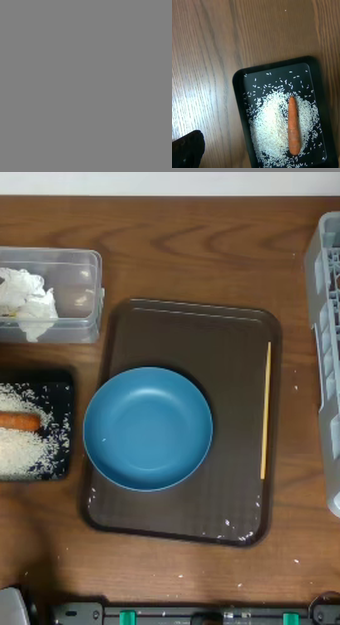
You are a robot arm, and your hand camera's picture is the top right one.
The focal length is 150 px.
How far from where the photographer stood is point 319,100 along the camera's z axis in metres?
0.35

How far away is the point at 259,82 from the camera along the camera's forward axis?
35.4 centimetres

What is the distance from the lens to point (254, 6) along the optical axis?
1.172 ft

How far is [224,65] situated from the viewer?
1.181ft

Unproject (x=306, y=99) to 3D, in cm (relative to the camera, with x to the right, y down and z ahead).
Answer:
(12.0, 3.6, 35.1)

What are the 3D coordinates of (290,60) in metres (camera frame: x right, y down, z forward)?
(0.081, -0.054, 0.348)

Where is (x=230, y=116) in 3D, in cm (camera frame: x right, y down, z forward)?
(-5.7, 7.5, 36.1)

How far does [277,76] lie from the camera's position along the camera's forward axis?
1.154 feet

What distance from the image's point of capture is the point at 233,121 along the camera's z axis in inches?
14.21

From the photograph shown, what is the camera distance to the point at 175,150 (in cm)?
7.4

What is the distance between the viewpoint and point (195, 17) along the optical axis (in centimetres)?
36.2

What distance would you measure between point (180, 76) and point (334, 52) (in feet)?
1.20

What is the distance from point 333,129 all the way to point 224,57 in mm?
317

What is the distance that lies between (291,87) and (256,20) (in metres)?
0.18

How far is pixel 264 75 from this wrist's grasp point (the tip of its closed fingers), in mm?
264

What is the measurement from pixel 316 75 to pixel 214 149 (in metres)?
0.29

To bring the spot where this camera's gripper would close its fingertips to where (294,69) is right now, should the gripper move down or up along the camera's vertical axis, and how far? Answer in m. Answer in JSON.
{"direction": "up", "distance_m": 0.069}

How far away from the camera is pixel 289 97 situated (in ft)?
1.15

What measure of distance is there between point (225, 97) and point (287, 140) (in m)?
0.18

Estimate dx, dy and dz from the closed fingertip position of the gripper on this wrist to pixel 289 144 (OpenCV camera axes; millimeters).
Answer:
(68, 107, 251)

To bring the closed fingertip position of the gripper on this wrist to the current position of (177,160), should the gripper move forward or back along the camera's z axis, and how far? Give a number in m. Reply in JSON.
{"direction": "back", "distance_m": 0.019}

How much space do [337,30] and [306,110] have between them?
8.38 inches
